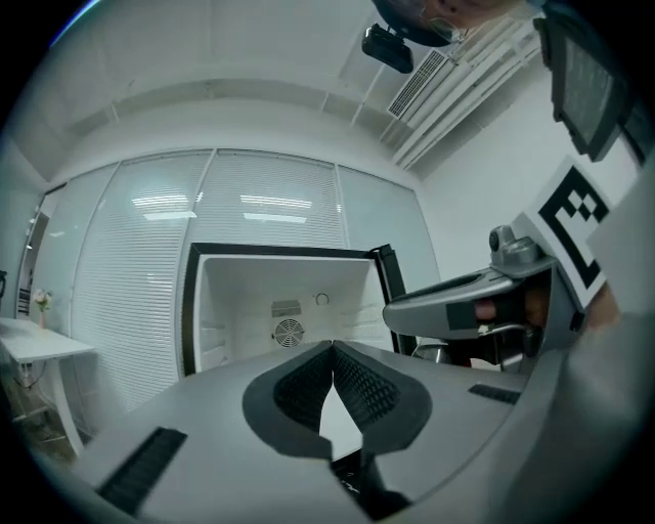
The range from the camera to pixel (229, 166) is 93.1 centimetres.
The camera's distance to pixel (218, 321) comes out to 27.2 centimetres.
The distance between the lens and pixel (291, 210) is 101.2 centimetres.
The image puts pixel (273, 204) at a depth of 98.0 centimetres.
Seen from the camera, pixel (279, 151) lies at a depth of 108.3 centimetres.
